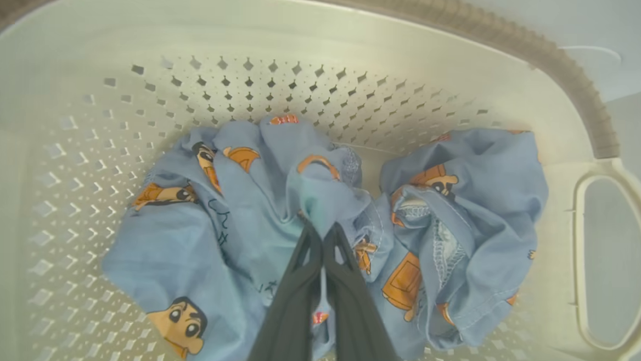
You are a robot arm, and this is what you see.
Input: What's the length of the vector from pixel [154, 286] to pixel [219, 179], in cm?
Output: I get 6.8 cm.
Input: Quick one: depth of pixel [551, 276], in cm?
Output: About 15.8 cm from the camera.
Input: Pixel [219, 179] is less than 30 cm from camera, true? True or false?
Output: true
